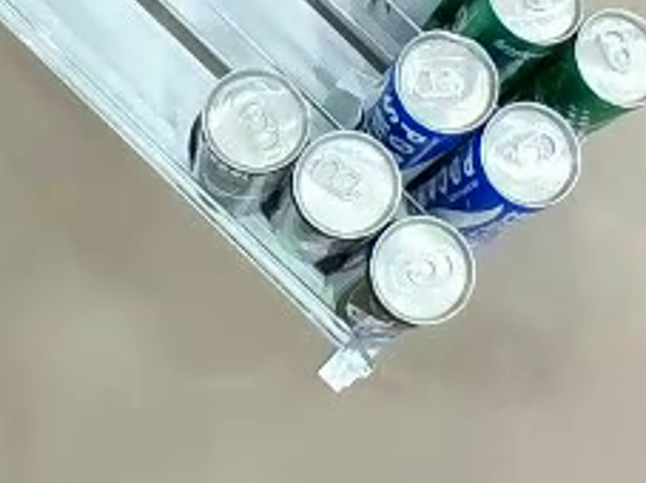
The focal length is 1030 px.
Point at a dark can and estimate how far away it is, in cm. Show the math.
Location: (249, 134)
Endpoints: (203, 109), (289, 164)
Apparent size = √((289 − 203)² + (164 − 109)²) = 102 px
True size ≈ 4.8 cm
Distance = focal length × true size / apparent size = 1030 × 4.8 / 102 = 48.5 cm
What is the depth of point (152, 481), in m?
0.572
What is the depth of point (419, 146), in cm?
49.0
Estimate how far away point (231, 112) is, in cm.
48.2
